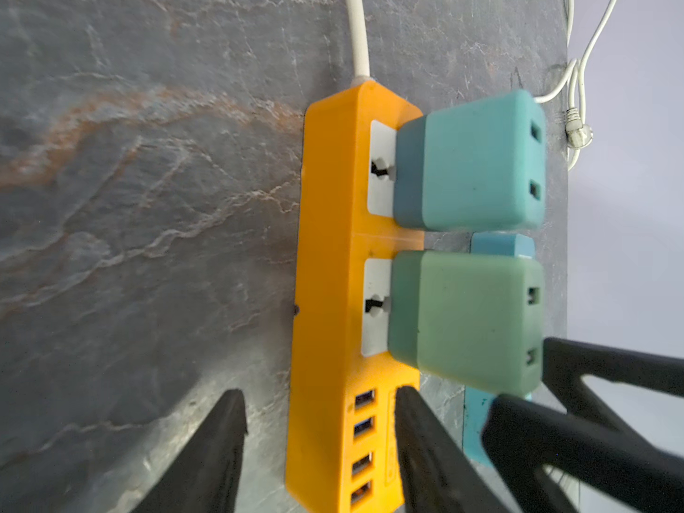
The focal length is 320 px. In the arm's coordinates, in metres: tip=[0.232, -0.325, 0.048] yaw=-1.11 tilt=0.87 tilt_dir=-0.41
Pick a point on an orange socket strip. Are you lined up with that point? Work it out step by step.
Orange socket strip: at (341, 437)
Going straight down, the gripper lands at: (312, 410)
Offset right in the image ≈ 0.019 m
Offset up in the image ≈ -0.016 m
Image right, in the arm's axes = (cos(yaw), sin(yaw)) = (cos(-1.11), sin(-1.11)) = (0.445, -0.896)
Image up, in the arm's axes = (-sin(yaw), cos(yaw)) = (0.896, 0.445)
Move = offset right × image right + offset up × image up = 0.019 × (0.445, -0.896) + (-0.016) × (0.896, 0.445) = (-0.006, -0.024) m
Target = tip + move = (0.232, -0.325) + (-0.006, -0.024) = (0.226, -0.349) m
Length of the move = √((-0.006)² + (-0.024)²) = 0.025 m
Lined up (within 0.02 m)? 0.025 ≥ 0.02, so no
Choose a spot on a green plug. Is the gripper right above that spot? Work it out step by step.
Green plug: at (465, 319)
Going straight down, the gripper lands at: (312, 410)
Offset right in the image ≈ 0.043 m
Offset up in the image ≈ 0.023 m
Image right, in the arm's axes = (cos(yaw), sin(yaw)) = (cos(-1.11), sin(-1.11)) = (0.445, -0.896)
Image up, in the arm's axes = (-sin(yaw), cos(yaw)) = (0.896, 0.445)
Move = offset right × image right + offset up × image up = 0.043 × (0.445, -0.896) + 0.023 × (0.896, 0.445) = (0.040, -0.028) m
Target = tip + move = (0.232, -0.325) + (0.040, -0.028) = (0.272, -0.353) m
Length of the move = √(0.040² + (-0.028)²) = 0.049 m
Lined up (within 0.02 m)? 0.049 ≥ 0.02, so no
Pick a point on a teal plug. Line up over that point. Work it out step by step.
Teal plug: at (469, 151)
Going straight down, the gripper lands at: (312, 410)
Offset right in the image ≈ 0.045 m
Offset up in the image ≈ 0.075 m
Image right, in the arm's axes = (cos(yaw), sin(yaw)) = (cos(-1.11), sin(-1.11)) = (0.445, -0.896)
Image up, in the arm's axes = (-sin(yaw), cos(yaw)) = (0.896, 0.445)
Move = offset right × image right + offset up × image up = 0.045 × (0.445, -0.896) + 0.075 × (0.896, 0.445) = (0.087, -0.007) m
Target = tip + move = (0.232, -0.325) + (0.087, -0.007) = (0.319, -0.332) m
Length of the move = √(0.087² + (-0.007)²) = 0.087 m
Lined up already (within 0.02 m)? 0.087 ≥ 0.02, so no
